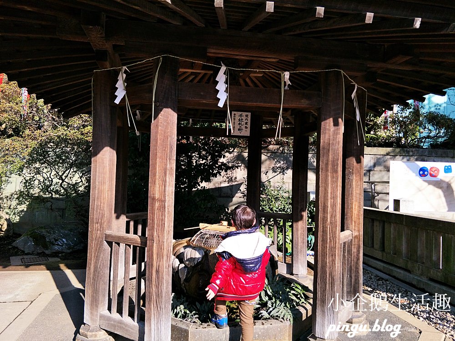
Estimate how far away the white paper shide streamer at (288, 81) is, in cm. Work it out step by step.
Opposite edges: (287, 71), (287, 89)
Real size ~ 19.5 cm
Size in pixels = 89 - 71 = 18 px
Focal length ~ 340 px
Distance from the camera = focal length * real size / size in pixels = 340 * 19.5 / 18 = 368.3 cm
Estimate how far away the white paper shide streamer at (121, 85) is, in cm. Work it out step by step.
Opposite edges: (122, 67), (119, 103)
Real size ~ 37.4 cm
Size in pixels = sqrt((122 - 119)**2 + (103 - 67)**2) = 36 px
Distance from the camera = focal length * real size / size in pixels = 340 * 37.4 / 36 = 353.2 cm
